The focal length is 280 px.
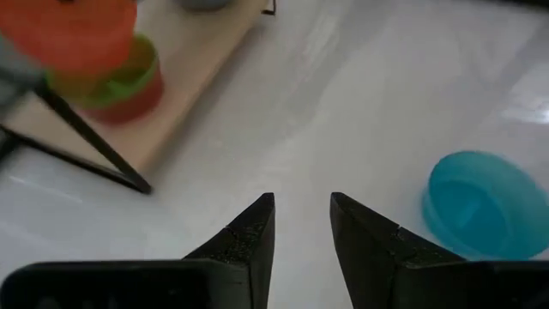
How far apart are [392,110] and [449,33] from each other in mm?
235

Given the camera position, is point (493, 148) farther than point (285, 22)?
No

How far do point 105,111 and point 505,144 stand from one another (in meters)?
0.512

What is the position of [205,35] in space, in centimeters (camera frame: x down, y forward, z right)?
(-19.0, 43.3, -11.2)

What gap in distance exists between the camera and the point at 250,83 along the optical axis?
44.3 cm

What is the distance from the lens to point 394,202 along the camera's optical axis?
334 millimetres

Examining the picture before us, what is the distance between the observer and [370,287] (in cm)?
7.2

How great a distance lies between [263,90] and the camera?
434 millimetres

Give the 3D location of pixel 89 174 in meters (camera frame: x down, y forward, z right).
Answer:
(0.023, 0.359, -0.245)

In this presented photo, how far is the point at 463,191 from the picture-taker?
0.335 m

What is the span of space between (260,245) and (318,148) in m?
0.314

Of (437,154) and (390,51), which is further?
(390,51)

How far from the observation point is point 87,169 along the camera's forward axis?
359 millimetres

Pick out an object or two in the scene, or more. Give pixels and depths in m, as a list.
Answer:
- cyan bowl [480,202]: 0.328 m

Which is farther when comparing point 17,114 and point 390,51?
point 390,51

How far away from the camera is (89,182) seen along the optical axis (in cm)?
35.3

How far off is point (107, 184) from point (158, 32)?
24.9cm

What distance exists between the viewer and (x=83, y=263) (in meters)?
0.035
